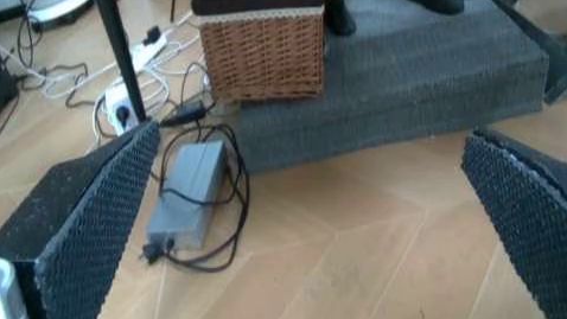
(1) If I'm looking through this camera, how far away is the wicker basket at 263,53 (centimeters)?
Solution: I'd say 95.5 cm.
